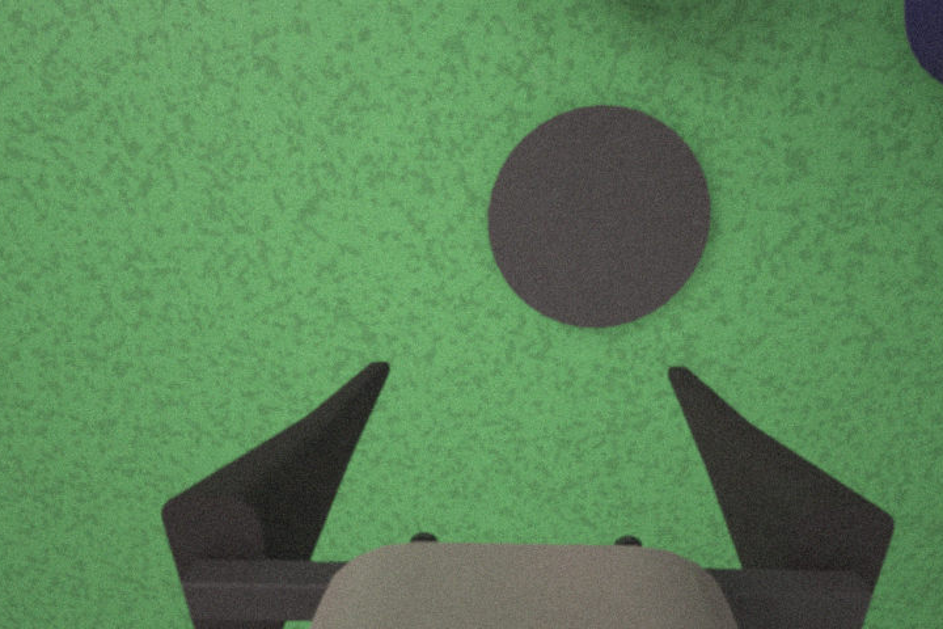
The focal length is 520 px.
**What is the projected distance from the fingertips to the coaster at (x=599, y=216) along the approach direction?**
7.0 cm along the approach axis.

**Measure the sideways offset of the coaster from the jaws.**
Best guess: 3.0 cm right.

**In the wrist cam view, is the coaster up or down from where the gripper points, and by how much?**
A correction of 3.9 cm up.

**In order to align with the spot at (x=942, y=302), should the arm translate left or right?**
My answer: right.

